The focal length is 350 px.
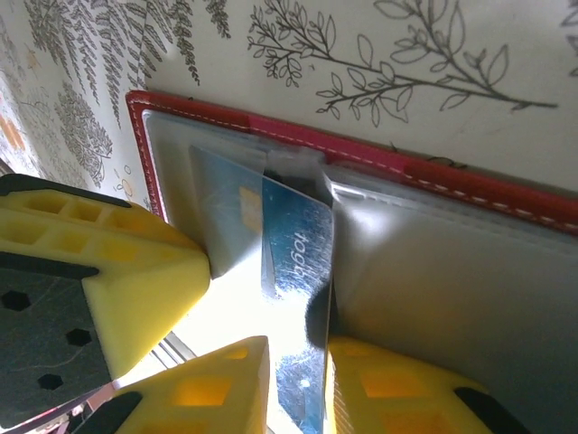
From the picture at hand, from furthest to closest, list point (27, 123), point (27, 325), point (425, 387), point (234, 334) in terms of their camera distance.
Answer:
point (27, 123), point (234, 334), point (27, 325), point (425, 387)

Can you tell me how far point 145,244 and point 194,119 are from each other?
0.041 metres

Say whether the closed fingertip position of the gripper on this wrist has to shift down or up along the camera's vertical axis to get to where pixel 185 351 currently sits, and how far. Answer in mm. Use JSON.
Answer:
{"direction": "down", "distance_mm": 48}

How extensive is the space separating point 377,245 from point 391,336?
0.94 inches

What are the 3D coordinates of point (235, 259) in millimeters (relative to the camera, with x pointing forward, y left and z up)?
(109, 17, -13)

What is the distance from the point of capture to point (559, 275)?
0.052 metres

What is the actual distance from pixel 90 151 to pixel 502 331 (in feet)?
0.657

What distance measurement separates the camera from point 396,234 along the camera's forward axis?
0.066 metres

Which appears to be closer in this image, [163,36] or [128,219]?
[163,36]

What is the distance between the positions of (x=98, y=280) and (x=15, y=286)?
0.018 meters

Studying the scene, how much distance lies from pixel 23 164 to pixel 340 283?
1.313ft

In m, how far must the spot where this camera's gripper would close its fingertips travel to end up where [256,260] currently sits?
0.026

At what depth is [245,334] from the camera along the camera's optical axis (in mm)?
134

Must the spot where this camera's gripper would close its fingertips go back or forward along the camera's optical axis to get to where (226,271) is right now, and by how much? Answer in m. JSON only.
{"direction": "forward", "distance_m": 0.025}

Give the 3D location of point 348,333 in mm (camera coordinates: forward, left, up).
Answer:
(89, -14, -29)

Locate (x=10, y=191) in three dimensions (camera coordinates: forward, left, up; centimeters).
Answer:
(10.7, 8.7, 0.8)

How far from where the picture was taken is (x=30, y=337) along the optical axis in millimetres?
89

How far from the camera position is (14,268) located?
3.20 inches

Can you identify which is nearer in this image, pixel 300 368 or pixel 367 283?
pixel 367 283

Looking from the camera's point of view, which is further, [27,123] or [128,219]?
[27,123]

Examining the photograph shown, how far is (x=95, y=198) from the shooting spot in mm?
122

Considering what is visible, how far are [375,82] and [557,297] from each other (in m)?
0.045

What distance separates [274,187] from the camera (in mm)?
80

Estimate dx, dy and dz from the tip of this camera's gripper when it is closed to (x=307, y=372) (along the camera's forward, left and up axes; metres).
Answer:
(0.010, -0.003, -0.010)

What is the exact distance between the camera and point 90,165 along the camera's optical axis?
199 millimetres

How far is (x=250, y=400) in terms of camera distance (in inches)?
2.43

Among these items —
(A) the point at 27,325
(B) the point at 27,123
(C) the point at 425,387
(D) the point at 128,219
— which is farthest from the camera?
(B) the point at 27,123
